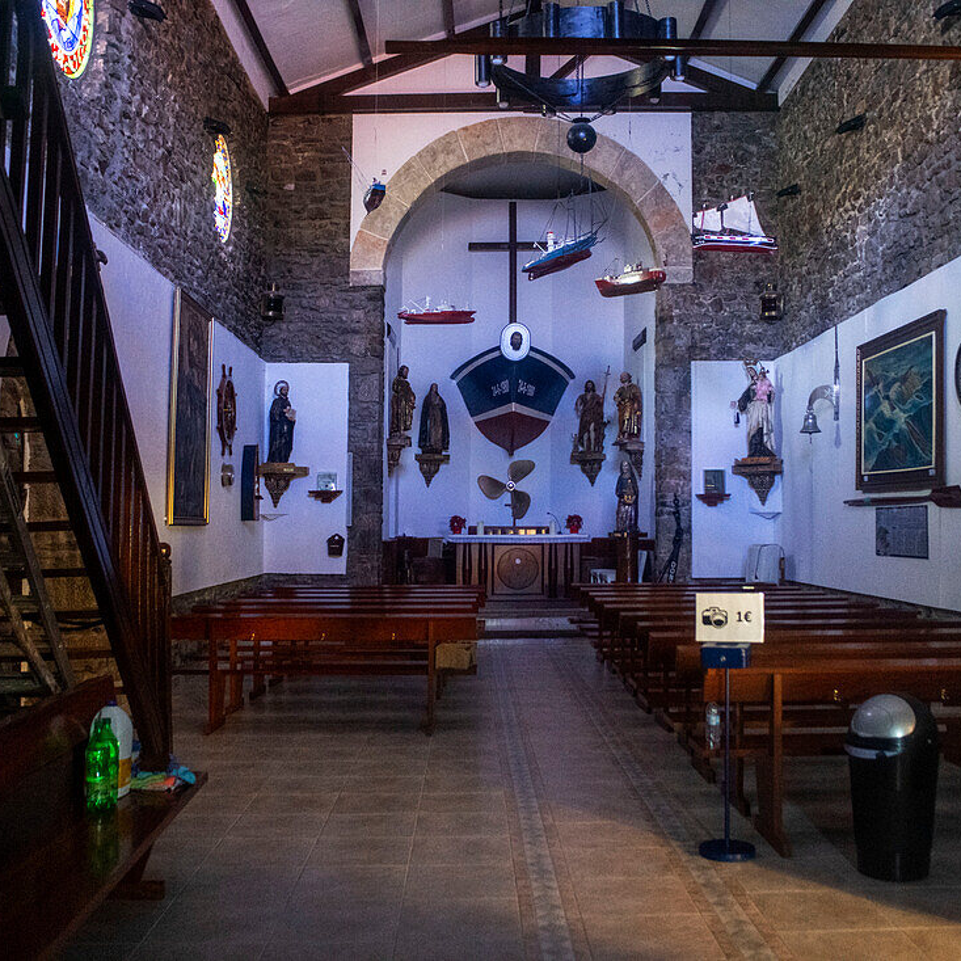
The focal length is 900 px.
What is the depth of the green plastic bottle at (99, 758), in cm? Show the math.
Edges: (102, 716), (100, 813)
Real size ≈ 30.8 cm
Apparent size = √((102 - 100)² + (813 - 716)²) = 97 px
Distance from the camera = focal length × real size / apparent size = 900 × 30.8 / 97 = 285.8 cm
